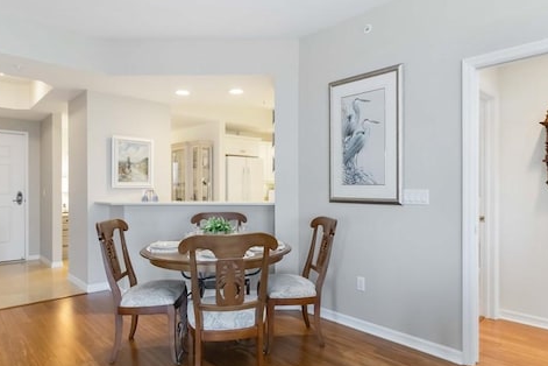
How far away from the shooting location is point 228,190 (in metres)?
6.62

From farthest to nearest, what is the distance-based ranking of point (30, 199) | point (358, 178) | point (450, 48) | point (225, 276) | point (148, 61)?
point (30, 199), point (148, 61), point (358, 178), point (450, 48), point (225, 276)

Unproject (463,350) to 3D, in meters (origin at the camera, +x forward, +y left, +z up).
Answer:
(2.58, -1.27, -1.12)

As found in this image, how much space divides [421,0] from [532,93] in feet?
4.57

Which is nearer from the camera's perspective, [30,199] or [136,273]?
[136,273]

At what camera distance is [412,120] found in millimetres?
2919

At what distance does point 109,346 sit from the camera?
9.16 feet

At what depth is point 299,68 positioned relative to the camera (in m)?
3.80

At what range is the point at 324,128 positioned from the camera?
3.56 meters

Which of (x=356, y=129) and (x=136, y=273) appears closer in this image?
(x=356, y=129)

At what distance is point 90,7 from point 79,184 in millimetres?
2216

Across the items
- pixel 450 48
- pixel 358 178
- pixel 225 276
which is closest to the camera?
pixel 225 276

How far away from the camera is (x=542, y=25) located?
2333mm

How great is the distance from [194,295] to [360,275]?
5.27 ft

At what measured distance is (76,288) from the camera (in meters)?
4.41

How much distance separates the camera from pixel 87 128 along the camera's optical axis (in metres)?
4.39

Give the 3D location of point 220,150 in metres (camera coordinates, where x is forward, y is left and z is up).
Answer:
(6.40, 0.89, 0.52)

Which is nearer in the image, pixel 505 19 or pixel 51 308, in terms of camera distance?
pixel 505 19

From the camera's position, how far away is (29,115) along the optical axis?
19.2 feet

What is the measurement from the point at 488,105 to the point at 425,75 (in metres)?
1.10

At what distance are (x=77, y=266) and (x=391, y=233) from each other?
372 centimetres

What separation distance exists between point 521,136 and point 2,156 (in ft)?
22.5

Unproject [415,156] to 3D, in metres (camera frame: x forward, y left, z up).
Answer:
(2.89, -1.04, 0.19)
